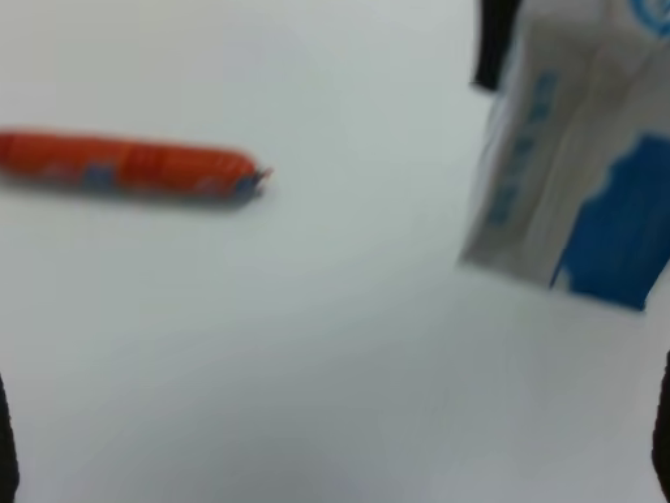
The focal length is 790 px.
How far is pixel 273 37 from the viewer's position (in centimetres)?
49.2

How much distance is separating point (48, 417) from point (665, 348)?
0.322m

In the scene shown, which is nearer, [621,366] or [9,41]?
[621,366]

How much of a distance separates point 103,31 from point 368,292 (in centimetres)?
24.3

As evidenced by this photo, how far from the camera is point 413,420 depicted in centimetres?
40.9

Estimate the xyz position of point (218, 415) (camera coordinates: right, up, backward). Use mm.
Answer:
(-61, -85, -417)

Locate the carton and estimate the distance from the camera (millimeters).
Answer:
(600, 150), 155 millimeters

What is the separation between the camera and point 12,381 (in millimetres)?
432

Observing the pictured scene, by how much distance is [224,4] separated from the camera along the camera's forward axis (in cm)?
50.6

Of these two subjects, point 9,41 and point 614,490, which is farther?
point 9,41

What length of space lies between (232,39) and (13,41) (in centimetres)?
14.2

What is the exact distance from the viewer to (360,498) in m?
0.397

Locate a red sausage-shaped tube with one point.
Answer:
(117, 167)

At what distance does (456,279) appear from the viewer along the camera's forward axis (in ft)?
1.417

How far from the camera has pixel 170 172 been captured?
0.433m

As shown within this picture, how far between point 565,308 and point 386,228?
10.3 cm

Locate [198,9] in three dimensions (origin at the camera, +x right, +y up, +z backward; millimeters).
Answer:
(-87, 155, -505)

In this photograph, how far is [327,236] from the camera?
0.443 metres
